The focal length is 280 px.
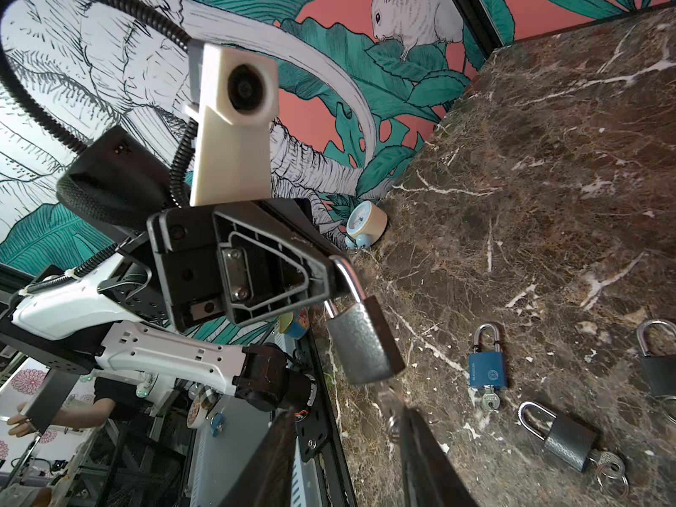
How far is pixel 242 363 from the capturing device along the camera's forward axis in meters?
0.45

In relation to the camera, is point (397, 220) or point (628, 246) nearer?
point (628, 246)

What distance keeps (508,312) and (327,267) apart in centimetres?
30.3

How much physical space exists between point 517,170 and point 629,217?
16.2 centimetres

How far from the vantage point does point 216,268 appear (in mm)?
164

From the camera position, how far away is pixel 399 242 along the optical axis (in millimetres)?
560

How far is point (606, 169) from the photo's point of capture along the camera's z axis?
1.062 feet

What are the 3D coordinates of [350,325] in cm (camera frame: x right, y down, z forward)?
(0.5, 2.7, 11.2)

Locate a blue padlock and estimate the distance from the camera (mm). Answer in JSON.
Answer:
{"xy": [486, 368], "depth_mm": 304}

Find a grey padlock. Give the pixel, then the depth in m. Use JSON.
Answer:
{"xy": [364, 346], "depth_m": 0.108}

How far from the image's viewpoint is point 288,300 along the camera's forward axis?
139mm

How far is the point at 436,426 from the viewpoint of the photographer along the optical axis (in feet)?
1.08

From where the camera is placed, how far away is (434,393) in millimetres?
350

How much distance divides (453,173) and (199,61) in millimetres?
482

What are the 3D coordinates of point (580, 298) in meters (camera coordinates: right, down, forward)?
(0.248, 0.043, 0.281)

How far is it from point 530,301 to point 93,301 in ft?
1.51

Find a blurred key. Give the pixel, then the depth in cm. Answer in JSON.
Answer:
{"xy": [388, 405], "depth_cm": 39.3}

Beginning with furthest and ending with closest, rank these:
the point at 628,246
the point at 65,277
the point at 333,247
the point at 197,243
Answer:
1. the point at 65,277
2. the point at 628,246
3. the point at 197,243
4. the point at 333,247

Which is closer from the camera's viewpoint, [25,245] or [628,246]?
[628,246]

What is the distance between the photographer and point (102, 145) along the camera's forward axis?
0.19 m
